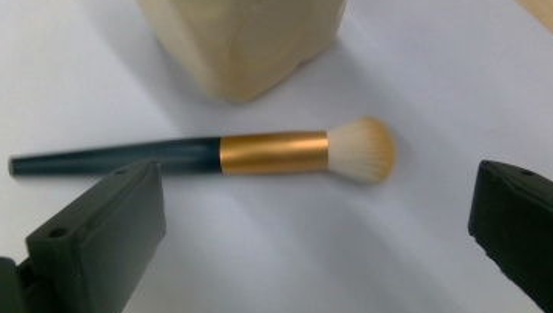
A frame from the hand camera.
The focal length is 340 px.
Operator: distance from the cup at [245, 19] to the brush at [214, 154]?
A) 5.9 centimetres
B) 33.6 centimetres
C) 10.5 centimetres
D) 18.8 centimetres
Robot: A) 5.9 centimetres
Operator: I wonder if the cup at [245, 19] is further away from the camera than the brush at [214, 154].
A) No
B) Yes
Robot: A) No
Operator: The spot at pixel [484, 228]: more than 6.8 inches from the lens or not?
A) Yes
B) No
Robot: B) No
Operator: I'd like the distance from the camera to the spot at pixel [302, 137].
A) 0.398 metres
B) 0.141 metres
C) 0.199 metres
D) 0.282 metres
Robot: B) 0.141 metres
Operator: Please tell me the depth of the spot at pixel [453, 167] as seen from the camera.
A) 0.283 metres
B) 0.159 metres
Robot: B) 0.159 metres
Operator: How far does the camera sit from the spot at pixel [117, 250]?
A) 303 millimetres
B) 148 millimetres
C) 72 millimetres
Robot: C) 72 millimetres
